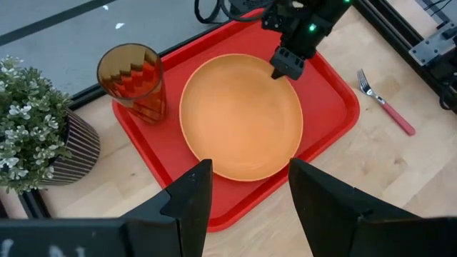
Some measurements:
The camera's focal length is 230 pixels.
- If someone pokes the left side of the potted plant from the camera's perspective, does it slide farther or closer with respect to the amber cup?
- Closer.
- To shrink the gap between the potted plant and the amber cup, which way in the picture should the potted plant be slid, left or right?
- Right.
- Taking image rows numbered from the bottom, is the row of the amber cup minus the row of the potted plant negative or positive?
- Positive.
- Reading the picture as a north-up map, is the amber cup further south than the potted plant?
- No.
